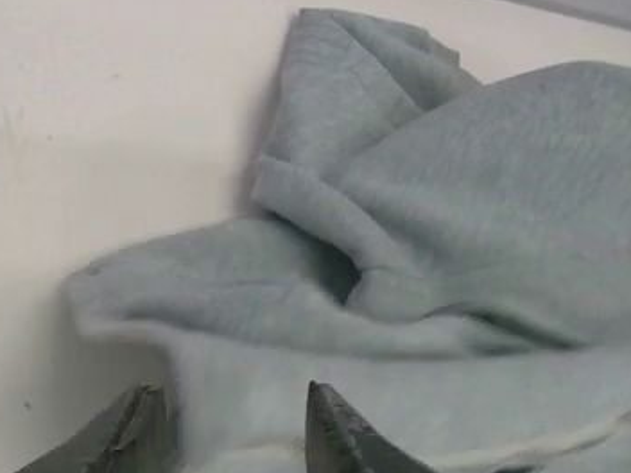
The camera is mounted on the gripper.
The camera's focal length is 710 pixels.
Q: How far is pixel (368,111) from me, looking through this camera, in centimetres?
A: Depth: 56.1 centimetres.
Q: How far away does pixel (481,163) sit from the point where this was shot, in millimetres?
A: Looks like 504 millimetres.
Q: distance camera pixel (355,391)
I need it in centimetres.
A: The depth is 37.7 centimetres.
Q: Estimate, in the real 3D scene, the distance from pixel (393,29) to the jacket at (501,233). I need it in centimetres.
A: 24.4 centimetres or so.
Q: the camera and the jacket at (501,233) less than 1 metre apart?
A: yes
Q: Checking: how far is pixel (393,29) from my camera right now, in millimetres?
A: About 643 millimetres from the camera.
